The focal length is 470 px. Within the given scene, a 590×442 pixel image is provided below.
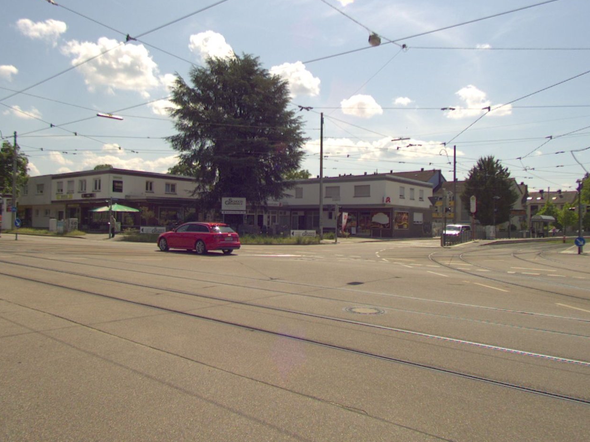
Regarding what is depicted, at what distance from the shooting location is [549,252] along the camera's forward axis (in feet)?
104

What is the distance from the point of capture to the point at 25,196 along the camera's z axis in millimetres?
63218

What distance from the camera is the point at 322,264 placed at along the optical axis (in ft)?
57.8

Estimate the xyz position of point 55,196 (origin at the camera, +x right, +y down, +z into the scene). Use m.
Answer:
(-30.20, -2.94, 57.40)

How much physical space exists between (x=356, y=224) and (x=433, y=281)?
151 feet

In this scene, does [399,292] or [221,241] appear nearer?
[399,292]

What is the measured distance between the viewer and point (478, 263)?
68.8 ft

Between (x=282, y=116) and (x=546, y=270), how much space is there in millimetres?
32654

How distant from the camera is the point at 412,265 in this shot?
61.4ft

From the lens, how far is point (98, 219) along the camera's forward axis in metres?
56.7

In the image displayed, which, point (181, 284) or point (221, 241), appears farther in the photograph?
point (221, 241)

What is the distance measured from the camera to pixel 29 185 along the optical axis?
62264 millimetres

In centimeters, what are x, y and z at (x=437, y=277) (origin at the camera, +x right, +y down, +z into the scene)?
(406, 158, 1384)

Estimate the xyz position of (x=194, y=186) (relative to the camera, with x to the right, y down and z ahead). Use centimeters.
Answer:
(-1303, -435, 5999)

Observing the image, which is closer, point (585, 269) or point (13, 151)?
point (585, 269)

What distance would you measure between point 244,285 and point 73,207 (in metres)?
54.5

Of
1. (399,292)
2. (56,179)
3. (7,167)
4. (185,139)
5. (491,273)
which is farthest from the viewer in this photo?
(56,179)

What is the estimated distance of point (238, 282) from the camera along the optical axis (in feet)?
39.4

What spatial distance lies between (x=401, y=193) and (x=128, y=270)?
155ft

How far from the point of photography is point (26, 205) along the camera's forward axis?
62762 millimetres

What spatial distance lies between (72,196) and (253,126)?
2554cm

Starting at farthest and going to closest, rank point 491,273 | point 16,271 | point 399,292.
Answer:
1. point 491,273
2. point 16,271
3. point 399,292

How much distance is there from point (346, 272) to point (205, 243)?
330 inches
